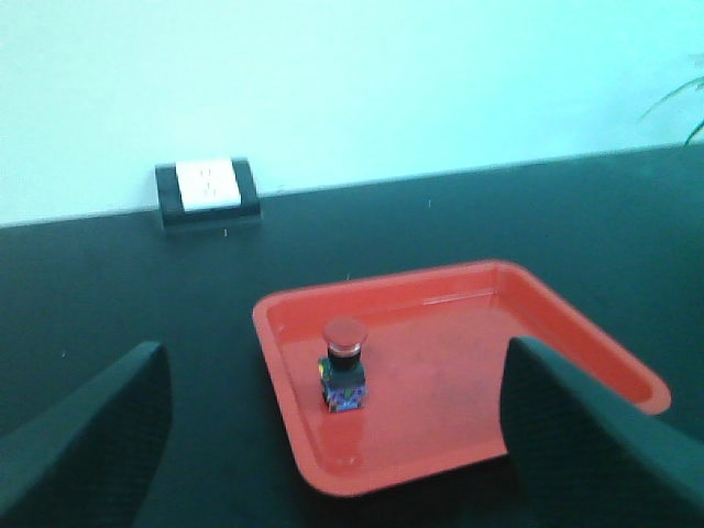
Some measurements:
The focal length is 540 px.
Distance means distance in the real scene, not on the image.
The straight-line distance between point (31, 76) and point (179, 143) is 21.5 cm.
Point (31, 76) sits 74.9 cm from the camera.
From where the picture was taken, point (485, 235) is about 81.5 cm away.
